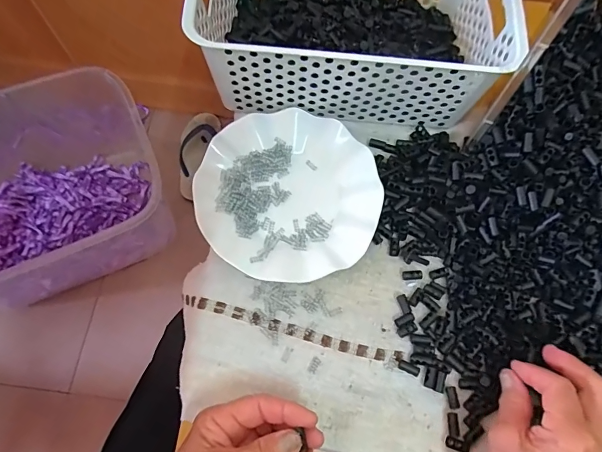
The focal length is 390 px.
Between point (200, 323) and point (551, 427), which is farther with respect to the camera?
point (200, 323)

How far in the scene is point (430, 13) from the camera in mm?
481

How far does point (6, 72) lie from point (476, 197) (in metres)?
1.16

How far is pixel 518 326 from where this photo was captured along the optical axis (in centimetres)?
36.3

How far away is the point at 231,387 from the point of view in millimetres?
350

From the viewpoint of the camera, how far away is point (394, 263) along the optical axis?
0.39 metres

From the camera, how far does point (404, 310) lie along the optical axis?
37.4 centimetres

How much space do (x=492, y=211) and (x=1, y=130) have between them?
3.328 feet

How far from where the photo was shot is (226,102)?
427 mm

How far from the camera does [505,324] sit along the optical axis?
1.201 ft

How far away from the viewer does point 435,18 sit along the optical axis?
0.48 m

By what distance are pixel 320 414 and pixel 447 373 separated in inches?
4.74

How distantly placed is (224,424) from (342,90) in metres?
0.32

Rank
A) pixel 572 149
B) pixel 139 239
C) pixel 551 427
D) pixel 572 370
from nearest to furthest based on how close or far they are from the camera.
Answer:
pixel 551 427
pixel 572 370
pixel 572 149
pixel 139 239

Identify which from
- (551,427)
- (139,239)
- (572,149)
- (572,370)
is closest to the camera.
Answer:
(551,427)

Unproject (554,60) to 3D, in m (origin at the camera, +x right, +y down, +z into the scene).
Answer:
(0.234, -0.152, 0.363)

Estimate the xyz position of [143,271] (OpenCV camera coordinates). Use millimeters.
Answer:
(-347, 101, 868)

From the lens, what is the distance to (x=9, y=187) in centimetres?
83.4

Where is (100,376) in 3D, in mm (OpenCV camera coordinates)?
(-415, 310, 813)

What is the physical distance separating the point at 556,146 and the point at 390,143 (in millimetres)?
158

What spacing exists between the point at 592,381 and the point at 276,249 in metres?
0.28

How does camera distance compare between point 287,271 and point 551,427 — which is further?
point 287,271

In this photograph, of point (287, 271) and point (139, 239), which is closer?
point (287, 271)
